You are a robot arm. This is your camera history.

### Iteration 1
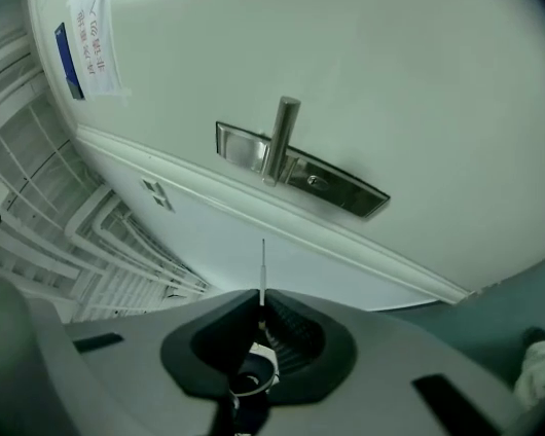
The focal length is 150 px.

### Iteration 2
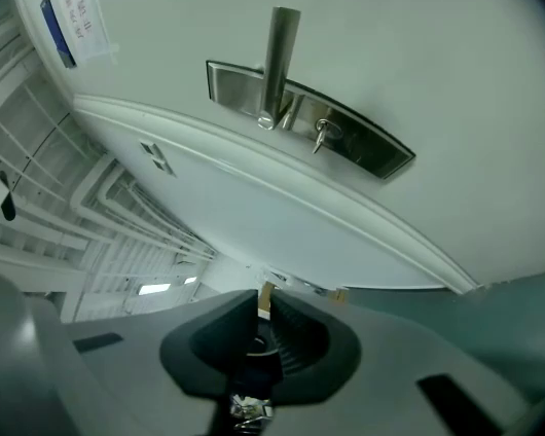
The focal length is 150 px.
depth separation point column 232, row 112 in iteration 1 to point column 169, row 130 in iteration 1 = 59 mm
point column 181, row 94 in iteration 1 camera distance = 202 mm
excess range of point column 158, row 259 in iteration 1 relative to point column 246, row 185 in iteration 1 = 1631 mm
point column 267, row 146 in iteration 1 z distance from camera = 239 mm
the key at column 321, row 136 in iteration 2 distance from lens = 205 mm
